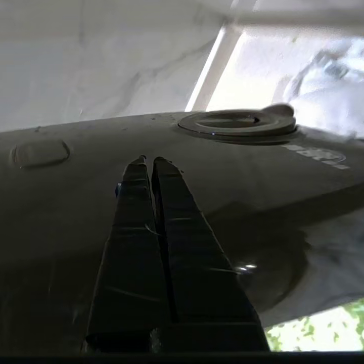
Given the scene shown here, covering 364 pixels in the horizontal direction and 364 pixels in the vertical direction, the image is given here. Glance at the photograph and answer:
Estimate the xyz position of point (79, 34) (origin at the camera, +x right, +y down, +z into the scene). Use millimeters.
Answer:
(-198, -288, 610)

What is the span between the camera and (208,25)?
720 mm

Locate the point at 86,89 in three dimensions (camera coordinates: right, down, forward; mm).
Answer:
(-200, -194, 662)

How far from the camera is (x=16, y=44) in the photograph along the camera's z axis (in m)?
0.568

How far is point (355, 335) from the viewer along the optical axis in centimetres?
34.7

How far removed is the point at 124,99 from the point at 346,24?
1.367 feet

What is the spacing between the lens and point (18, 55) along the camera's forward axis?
576mm

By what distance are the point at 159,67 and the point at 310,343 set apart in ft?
1.872

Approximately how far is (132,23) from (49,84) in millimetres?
208

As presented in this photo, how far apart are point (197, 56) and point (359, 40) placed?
1.180ft

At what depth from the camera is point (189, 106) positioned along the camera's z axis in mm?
770

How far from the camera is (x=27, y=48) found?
1.897ft

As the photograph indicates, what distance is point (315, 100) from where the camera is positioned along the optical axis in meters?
0.501

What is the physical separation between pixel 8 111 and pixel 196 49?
16.63 inches

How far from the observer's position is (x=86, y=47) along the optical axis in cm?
62.6

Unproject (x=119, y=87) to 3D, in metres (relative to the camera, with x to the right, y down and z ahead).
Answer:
(-0.136, -0.203, 0.690)

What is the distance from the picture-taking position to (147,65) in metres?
0.698

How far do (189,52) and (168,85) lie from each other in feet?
0.271
